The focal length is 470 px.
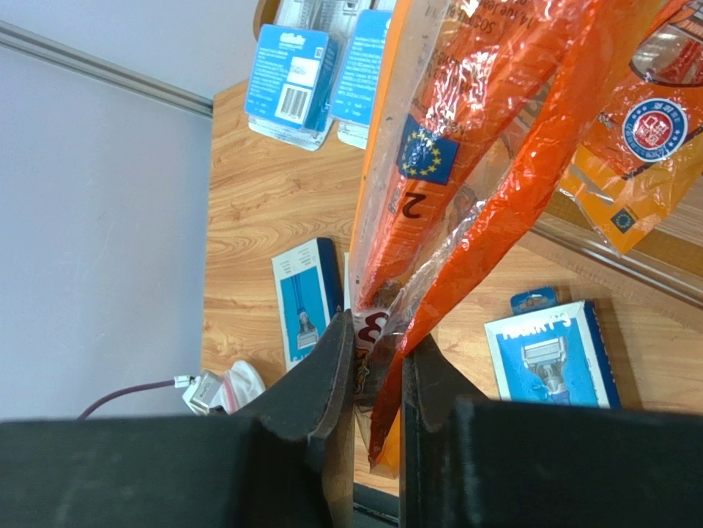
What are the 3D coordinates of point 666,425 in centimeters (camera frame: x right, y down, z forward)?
(2.2, 1.1, 3.2)

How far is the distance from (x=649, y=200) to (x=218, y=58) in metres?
0.927

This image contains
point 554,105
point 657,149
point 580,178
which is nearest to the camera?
point 554,105

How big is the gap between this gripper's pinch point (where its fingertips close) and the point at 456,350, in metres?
0.469

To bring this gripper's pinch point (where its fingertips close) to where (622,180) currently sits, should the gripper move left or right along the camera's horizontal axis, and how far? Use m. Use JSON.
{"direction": "right", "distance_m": 0.112}

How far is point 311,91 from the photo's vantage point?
0.336 meters

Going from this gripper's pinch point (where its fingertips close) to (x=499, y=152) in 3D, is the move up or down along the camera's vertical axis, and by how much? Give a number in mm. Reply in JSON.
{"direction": "up", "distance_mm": 38}

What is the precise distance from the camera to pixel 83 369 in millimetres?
898

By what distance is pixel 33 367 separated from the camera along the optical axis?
0.842 m

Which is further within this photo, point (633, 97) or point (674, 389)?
point (674, 389)

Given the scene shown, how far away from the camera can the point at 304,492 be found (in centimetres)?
5.0

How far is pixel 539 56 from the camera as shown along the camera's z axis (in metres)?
0.076

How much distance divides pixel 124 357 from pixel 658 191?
97.6 centimetres

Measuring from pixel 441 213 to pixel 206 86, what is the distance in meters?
1.053

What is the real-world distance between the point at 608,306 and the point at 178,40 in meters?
0.846

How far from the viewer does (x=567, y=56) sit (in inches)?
2.93

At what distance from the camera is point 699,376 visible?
416 millimetres

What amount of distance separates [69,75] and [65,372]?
53.7 centimetres

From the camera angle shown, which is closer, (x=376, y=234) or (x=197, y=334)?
(x=376, y=234)

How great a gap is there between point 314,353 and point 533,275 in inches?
18.83

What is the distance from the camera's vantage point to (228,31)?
34.31 inches

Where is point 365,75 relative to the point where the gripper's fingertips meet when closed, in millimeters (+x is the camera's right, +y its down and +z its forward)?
(2, -135, 146)

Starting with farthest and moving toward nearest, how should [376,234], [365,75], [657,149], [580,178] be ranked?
[365,75] → [580,178] → [657,149] → [376,234]

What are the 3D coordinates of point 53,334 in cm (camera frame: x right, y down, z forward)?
(-52.8, 12.4, 86.3)

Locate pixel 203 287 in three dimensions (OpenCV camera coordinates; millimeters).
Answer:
(-325, 51, 1059)

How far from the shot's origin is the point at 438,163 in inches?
3.56

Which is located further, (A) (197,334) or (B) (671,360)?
(A) (197,334)
